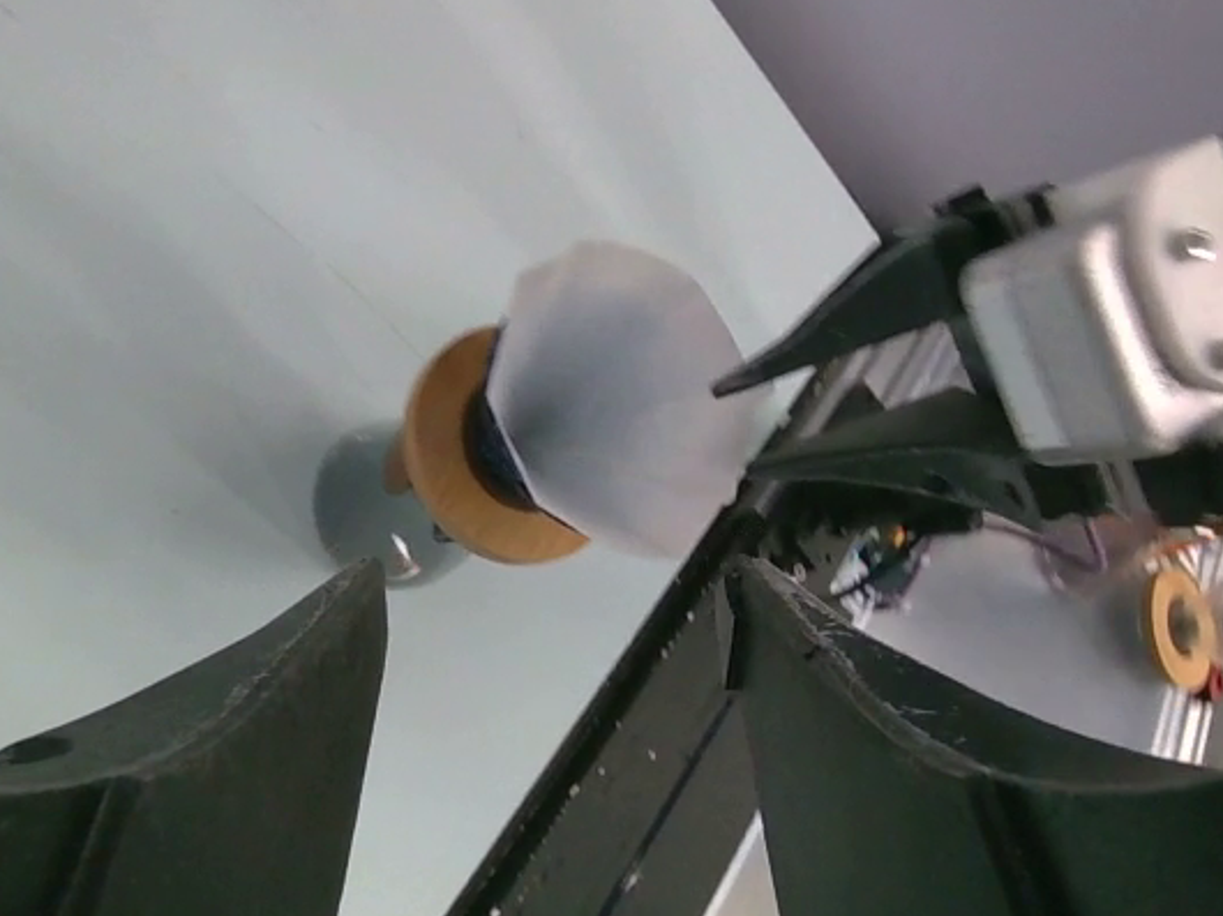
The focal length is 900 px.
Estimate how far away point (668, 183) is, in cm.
65.8
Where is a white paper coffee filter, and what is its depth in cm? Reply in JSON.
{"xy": [619, 398], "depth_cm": 36.7}
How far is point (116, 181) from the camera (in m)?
0.44
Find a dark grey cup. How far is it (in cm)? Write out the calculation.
Position in the image: (370, 522)
Edges: (337, 441), (412, 587)
Span in the image = √((412 − 337)² + (587 − 441)²) = 164 px
Real span ≈ 8.7 cm
Depth = focal length × real span ÷ span in the image = 900 × 8.7 ÷ 164 = 47.7 cm
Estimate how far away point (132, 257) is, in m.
0.44
